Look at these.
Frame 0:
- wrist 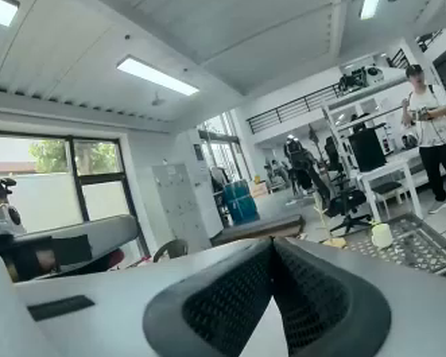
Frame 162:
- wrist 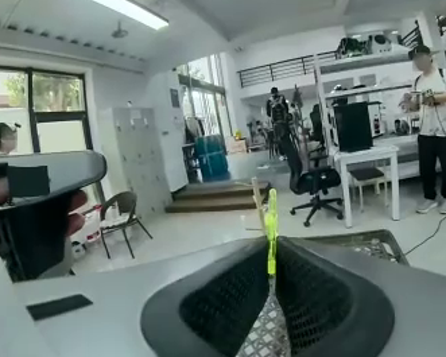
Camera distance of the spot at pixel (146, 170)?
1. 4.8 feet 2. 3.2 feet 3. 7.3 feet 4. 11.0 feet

4

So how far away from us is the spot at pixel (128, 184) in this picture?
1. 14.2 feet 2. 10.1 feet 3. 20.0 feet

2

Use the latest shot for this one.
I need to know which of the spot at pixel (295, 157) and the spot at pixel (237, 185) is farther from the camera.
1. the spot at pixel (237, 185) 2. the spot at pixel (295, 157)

1

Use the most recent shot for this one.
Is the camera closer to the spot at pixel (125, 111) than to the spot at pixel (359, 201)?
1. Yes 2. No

2

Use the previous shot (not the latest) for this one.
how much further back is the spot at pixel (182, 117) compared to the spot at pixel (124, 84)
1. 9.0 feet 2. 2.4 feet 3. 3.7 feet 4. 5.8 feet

4

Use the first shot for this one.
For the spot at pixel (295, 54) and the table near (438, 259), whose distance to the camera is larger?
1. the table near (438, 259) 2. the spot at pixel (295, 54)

2

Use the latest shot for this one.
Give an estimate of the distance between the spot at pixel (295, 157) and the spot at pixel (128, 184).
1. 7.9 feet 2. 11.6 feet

1

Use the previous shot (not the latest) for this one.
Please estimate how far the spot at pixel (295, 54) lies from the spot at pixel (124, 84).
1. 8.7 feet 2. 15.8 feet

1

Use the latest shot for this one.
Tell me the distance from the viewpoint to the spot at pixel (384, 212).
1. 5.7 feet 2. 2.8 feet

1

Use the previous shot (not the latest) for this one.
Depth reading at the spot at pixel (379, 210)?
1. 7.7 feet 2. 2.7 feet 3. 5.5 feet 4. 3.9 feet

1

